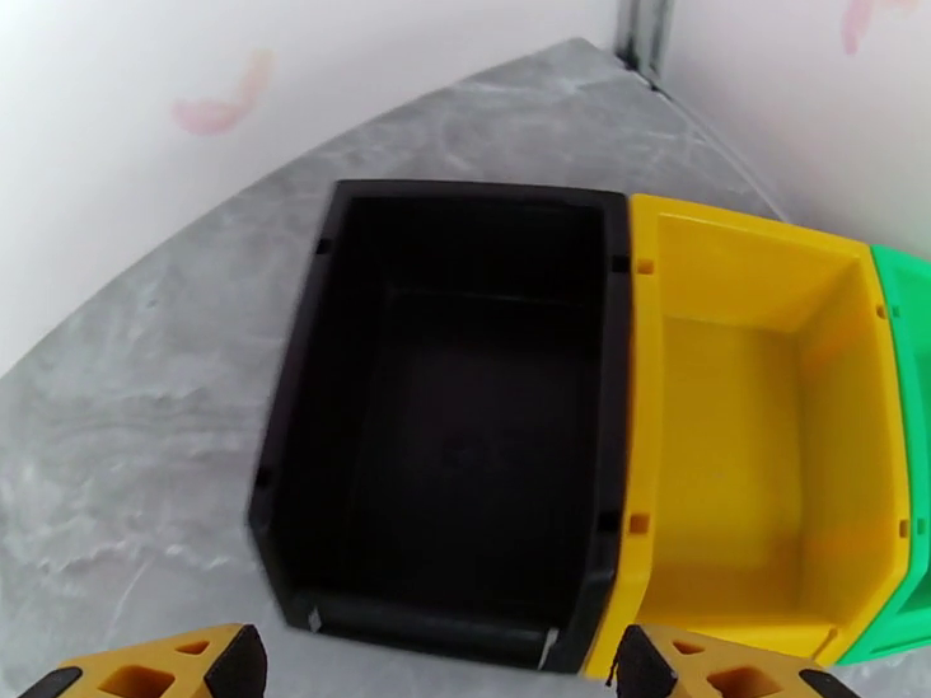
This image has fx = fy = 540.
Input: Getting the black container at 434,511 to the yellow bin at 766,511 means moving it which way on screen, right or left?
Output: Right
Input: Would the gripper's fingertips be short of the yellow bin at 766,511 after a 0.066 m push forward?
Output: Yes
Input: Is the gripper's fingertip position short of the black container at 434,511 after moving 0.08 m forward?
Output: Yes
